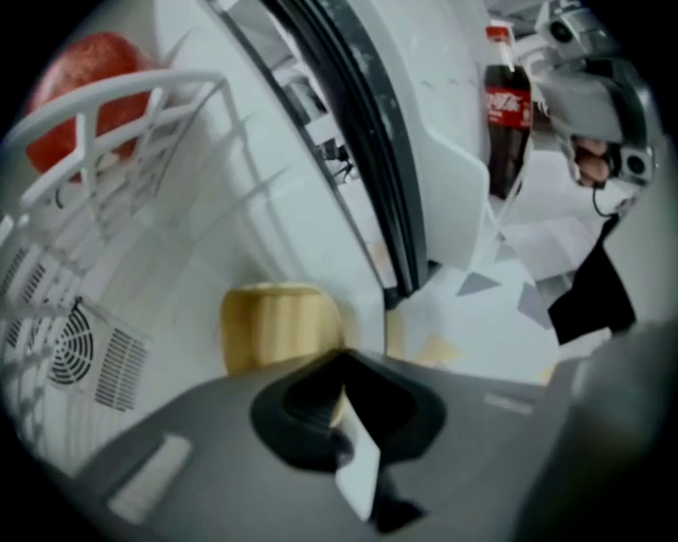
Quick one: depth of the mini fridge at x=266, y=212?
~11.6 cm
Quick one: depth of the yellow container at x=278, y=327?
~15.8 cm
Quick one: depth of point x=247, y=163?
~8.5 cm
Quick one: depth of point x=400, y=175?
~9.3 cm
Quick one: depth of point x=265, y=165?
~8.8 cm
Quick one: depth of point x=281, y=270?
~17.8 cm
point x=242, y=150 further than 17 cm from cam
Return a boolean.
false
Could you check if point x=279, y=232 is closer to the camera than 10 cm? Return a boolean.
false
